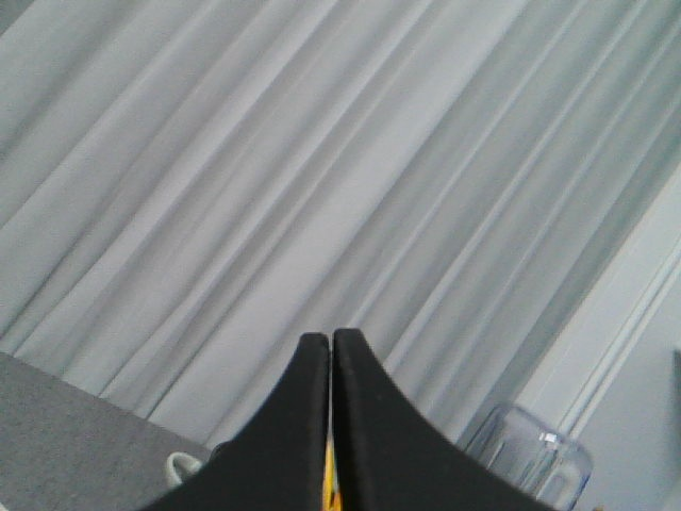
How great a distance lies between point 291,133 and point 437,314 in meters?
0.45

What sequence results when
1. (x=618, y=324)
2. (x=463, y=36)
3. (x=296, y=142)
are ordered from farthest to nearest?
(x=618, y=324), (x=463, y=36), (x=296, y=142)

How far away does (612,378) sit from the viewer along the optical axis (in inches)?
49.73

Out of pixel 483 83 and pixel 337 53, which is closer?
pixel 337 53

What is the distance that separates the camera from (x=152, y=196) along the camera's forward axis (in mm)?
778

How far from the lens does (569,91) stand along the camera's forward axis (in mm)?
1046

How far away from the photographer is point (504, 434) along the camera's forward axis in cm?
108.6

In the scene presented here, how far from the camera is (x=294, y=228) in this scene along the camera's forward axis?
2.929ft

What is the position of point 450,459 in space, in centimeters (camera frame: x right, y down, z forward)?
(1.6, 3.0, 6.9)

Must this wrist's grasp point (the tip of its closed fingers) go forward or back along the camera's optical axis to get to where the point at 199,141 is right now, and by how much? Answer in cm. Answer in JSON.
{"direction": "forward", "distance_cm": 66.7}

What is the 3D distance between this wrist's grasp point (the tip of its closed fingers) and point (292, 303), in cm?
77.7

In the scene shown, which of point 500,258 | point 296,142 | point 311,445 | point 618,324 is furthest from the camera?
point 618,324

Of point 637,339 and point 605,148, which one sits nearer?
point 605,148

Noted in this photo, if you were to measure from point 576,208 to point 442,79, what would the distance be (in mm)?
421

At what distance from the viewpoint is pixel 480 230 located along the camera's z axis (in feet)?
3.35

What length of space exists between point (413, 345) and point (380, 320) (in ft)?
0.27

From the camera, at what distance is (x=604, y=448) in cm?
132.0

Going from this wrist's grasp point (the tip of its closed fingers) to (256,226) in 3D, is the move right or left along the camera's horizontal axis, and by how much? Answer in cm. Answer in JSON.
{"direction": "left", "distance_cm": 11.4}

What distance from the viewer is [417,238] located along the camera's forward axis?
3.184 ft

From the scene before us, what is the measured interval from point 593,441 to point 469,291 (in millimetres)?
578

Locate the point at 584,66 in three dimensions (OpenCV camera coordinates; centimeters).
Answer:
(50.4, -32.9, 104.9)

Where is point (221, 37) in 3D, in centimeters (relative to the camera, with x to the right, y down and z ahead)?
(-16.1, -29.4, 79.7)

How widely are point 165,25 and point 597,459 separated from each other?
53.13 inches

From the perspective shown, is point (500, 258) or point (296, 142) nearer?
point (296, 142)

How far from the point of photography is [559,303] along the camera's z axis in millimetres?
1149

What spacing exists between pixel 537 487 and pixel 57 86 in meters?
1.09

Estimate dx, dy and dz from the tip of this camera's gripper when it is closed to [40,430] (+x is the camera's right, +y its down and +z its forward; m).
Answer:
(-0.336, 0.200, 0.498)
